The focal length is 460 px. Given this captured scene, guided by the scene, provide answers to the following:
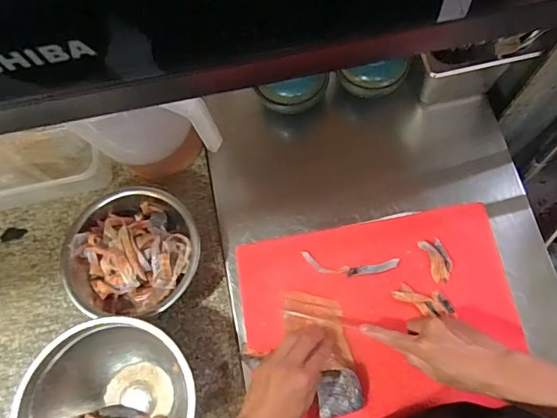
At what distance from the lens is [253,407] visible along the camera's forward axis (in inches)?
22.06

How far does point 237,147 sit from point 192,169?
0.087m

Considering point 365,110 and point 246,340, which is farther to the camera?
point 365,110

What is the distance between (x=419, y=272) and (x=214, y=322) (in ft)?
1.012

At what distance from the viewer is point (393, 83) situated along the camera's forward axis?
696 millimetres

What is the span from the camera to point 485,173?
2.386 feet

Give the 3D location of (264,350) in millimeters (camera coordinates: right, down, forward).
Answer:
(-17, 197, 651)

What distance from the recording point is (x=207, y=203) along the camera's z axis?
29.02 inches

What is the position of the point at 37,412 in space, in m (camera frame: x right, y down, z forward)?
(-0.299, 0.253, 0.614)

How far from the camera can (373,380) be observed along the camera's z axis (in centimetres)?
62.3

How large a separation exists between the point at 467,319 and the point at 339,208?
0.247 meters

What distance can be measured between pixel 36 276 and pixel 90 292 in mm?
113

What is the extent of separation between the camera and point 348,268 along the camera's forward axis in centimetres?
65.9

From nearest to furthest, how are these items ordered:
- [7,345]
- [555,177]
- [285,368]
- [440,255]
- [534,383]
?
[534,383] → [285,368] → [440,255] → [7,345] → [555,177]

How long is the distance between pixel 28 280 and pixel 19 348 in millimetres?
99

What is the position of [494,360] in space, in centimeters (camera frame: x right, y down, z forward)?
(24.0, 16.8, 49.6)

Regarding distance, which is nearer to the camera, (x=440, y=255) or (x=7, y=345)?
(x=440, y=255)

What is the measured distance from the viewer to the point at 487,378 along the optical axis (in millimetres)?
494

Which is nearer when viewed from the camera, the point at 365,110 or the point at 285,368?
the point at 285,368

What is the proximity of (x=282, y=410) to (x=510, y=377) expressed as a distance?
0.259m

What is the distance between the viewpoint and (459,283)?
641 mm

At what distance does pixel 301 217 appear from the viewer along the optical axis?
0.721m

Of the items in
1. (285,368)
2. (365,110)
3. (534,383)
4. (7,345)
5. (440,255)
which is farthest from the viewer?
(365,110)
